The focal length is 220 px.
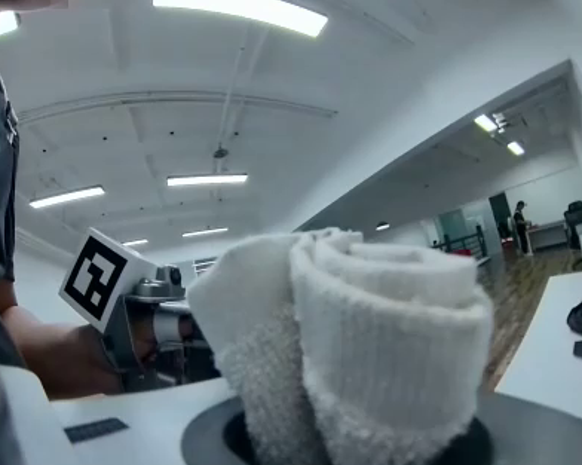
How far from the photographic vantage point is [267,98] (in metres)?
2.90

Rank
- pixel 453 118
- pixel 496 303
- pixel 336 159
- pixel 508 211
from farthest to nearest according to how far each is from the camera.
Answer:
pixel 508 211 > pixel 336 159 > pixel 496 303 > pixel 453 118

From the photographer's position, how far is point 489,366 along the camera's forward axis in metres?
1.10

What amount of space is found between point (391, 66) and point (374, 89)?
1.220 feet

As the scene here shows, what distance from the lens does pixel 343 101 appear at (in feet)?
10.18

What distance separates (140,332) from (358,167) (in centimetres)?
318.9

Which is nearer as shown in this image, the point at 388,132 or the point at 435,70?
the point at 435,70

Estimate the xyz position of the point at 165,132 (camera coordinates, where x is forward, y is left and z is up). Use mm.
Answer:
(3400, 2049, 1587)

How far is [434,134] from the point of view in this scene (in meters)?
1.88

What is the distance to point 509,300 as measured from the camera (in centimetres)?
202.1

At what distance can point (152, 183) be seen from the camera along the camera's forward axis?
4.76 m

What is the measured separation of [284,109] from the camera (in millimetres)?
3069

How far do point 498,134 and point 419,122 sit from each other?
2.94 metres

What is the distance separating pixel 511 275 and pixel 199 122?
6.29 m

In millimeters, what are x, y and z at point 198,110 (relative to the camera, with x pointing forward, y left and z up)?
(3119, 1408, 1773)

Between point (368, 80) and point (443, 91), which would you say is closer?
point (443, 91)

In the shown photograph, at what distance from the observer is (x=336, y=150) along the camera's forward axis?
11.301 feet
